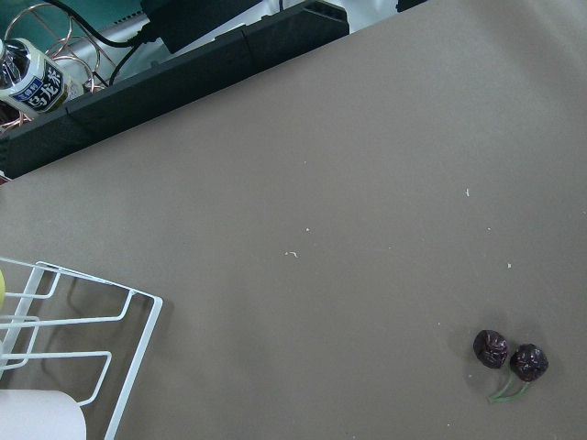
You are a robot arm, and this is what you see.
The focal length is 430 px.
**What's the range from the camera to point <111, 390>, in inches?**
about 14.7 inches

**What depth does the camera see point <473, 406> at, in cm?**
about 33.3 centimetres

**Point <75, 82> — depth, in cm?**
about 44.9 centimetres

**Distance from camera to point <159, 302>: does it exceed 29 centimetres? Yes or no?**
yes

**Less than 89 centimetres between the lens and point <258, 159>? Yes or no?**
yes

